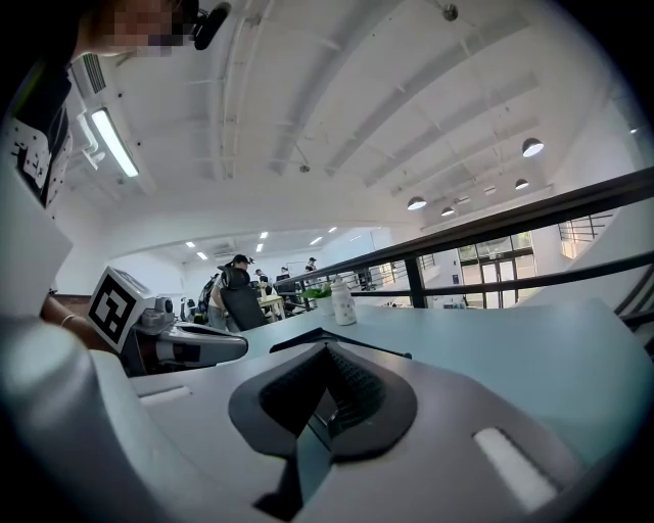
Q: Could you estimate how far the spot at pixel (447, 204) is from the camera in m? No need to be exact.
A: Roughly 4.8 meters
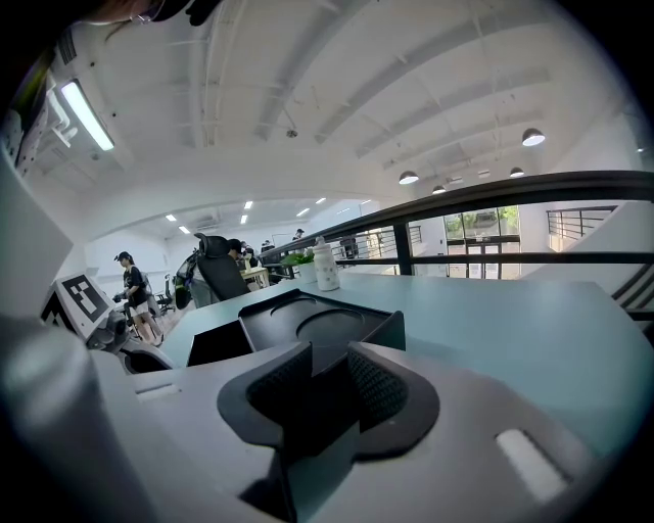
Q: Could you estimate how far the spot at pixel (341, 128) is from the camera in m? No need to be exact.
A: Roughly 3.1 meters
